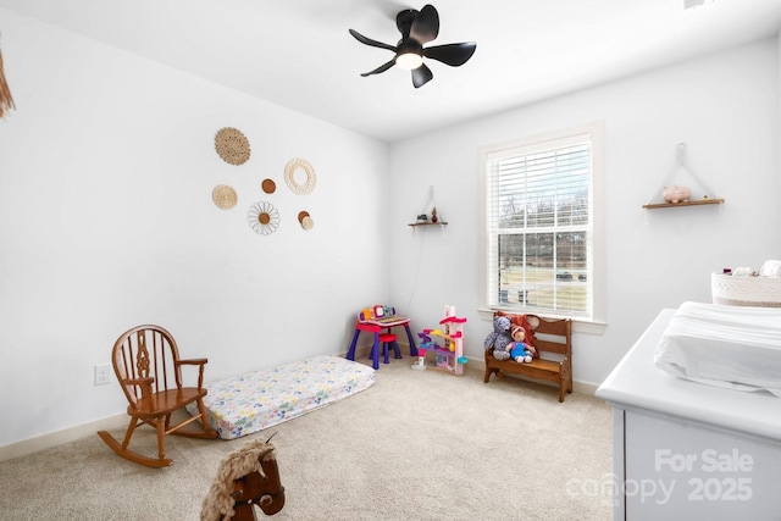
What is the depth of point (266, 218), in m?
3.279
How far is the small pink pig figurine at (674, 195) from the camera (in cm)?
253.1
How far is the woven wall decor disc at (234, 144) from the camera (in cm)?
304.8
